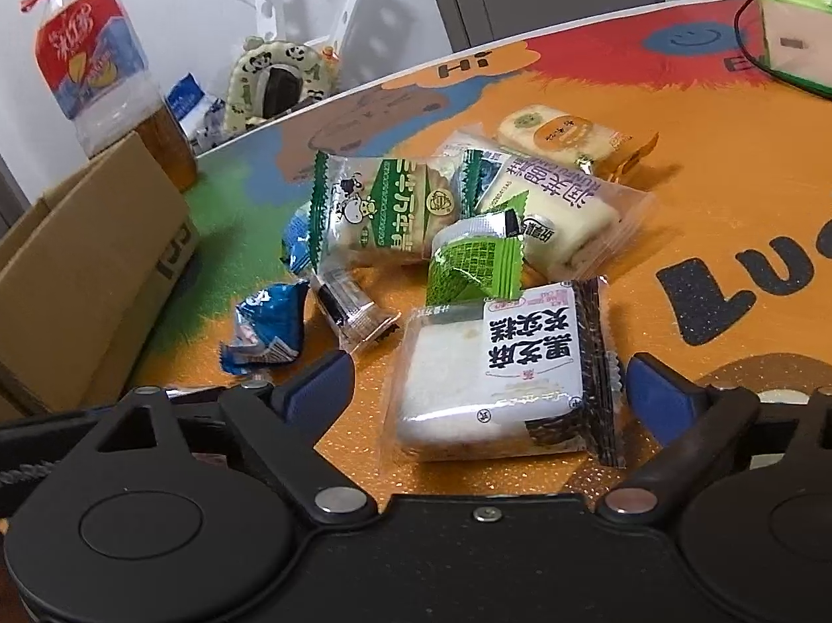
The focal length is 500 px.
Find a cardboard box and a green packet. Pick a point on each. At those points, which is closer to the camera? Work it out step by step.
Cardboard box: pixel (118, 270), depth ≈ 23.0 cm
Green packet: pixel (478, 255), depth ≈ 16.8 cm
Compare the depths: 16.8 < 23.0
Answer: green packet
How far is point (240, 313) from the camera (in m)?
0.190
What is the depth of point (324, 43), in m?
1.614
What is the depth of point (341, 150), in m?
0.380
